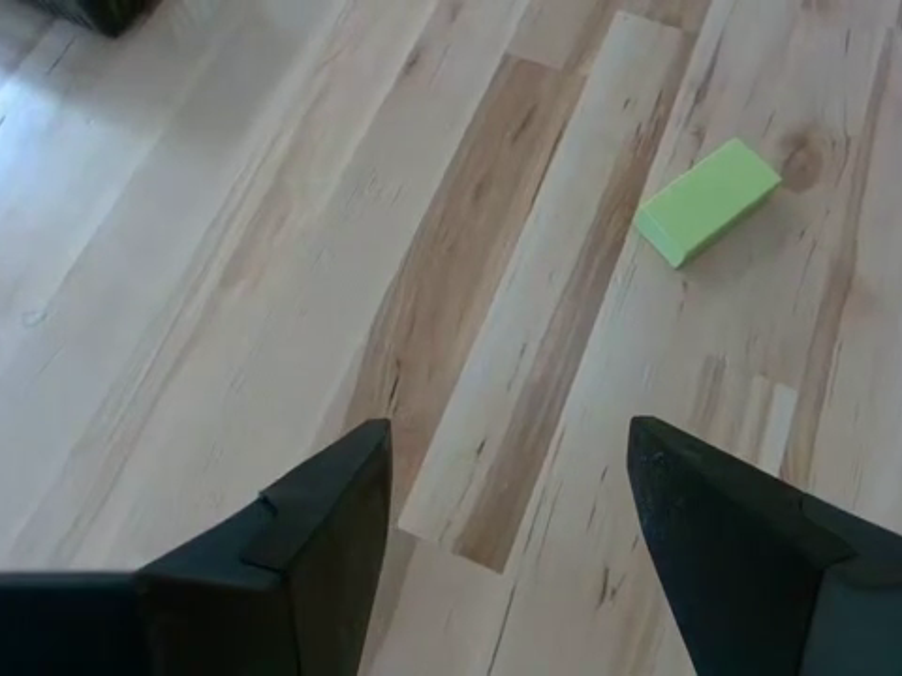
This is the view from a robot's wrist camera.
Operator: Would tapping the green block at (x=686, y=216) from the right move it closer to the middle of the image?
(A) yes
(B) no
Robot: A
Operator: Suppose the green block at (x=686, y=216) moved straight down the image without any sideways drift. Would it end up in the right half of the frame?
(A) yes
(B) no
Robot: A
